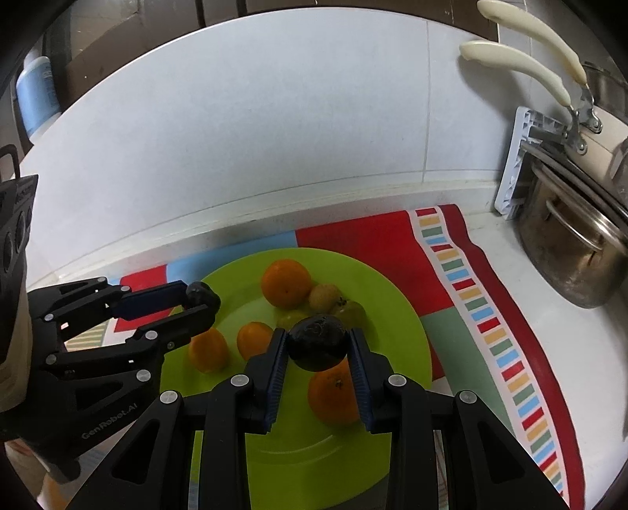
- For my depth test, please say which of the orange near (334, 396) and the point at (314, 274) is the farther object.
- the point at (314, 274)
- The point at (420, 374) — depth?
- 13.7 cm
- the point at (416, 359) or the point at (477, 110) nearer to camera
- the point at (416, 359)
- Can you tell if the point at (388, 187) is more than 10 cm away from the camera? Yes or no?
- yes
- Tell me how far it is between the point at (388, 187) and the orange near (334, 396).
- 21.6 cm
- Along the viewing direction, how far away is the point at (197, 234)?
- 23.5 cm
